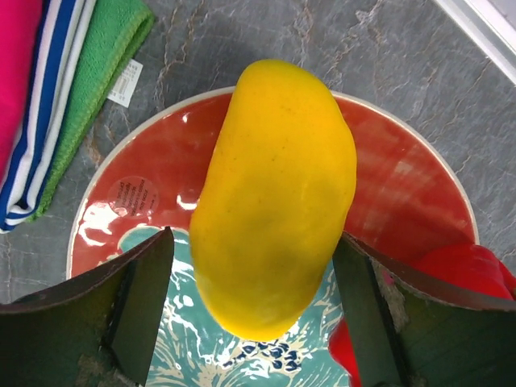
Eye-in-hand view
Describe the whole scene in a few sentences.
A yellow, mango-like fruit is held over a round plate with a red rim and a pale, patterned center. The plate sits on a dark grey marbled surface, with folded cloths in pink, green and blue-and-white stripes at the upper left. Dark gripper fingers reach in from the bottom, and something glossy and red is at the lower right.

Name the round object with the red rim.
It is a plate.

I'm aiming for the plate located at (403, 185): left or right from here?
Right

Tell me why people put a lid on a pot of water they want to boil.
A lid traps heat and steam, so the water boils faster.

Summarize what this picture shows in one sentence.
A gripper is handling a yellow fruit above a decorated plate on a grey marbled surface, with colorful cloths nearby.

